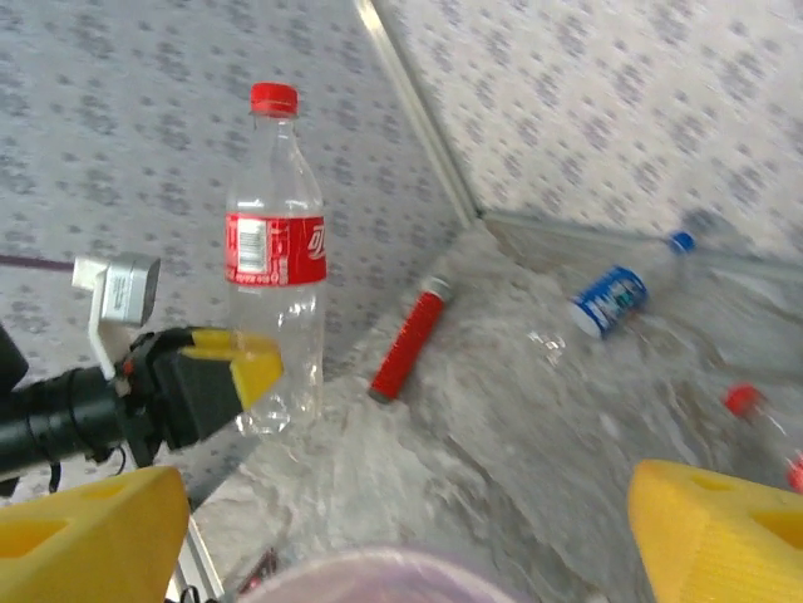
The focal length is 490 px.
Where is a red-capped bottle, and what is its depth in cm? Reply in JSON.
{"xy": [274, 204], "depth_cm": 30.6}
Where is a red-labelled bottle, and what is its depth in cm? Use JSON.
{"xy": [779, 430], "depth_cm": 45.4}
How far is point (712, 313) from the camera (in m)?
0.568
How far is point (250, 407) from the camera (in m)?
0.322
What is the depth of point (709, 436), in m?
0.479
